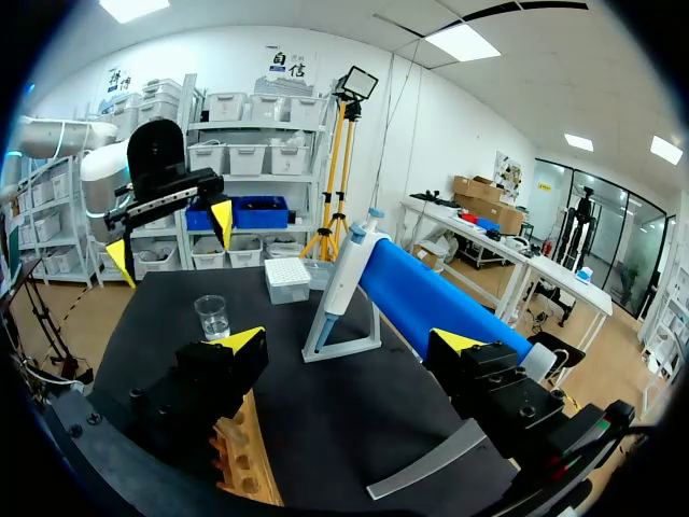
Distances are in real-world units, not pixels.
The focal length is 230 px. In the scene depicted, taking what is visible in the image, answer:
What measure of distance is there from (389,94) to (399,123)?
0.391 metres

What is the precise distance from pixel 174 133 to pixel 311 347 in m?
0.389

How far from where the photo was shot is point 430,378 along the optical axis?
0.376 metres

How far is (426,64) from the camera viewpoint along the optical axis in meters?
2.034

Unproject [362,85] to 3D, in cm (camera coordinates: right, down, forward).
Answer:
(9.5, -121.9, 134.1)

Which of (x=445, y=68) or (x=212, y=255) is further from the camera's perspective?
(x=445, y=68)

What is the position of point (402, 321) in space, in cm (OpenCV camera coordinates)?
(5.3, 6.9, 21.5)

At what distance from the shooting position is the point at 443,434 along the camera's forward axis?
0.256 meters

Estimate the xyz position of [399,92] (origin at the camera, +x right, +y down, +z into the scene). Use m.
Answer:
(0.611, -1.927, 2.198)

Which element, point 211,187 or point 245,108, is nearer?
point 211,187

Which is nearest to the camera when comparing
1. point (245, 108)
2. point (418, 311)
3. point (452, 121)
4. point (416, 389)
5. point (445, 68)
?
point (418, 311)

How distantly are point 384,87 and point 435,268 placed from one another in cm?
213.2

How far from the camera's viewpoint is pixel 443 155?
2793 millimetres

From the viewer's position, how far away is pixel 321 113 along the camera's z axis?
1576 millimetres

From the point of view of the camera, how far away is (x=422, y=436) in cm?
25.7

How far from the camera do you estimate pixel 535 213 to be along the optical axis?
13.442 feet

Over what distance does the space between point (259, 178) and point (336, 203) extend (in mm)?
892

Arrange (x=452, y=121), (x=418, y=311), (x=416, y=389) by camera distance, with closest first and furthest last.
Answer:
(x=418, y=311)
(x=416, y=389)
(x=452, y=121)

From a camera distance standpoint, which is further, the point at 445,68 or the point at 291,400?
the point at 445,68

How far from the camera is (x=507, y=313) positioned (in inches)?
56.70

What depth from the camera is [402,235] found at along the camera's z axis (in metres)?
2.848

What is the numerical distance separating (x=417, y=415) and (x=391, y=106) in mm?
2803

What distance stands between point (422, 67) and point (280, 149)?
2309mm
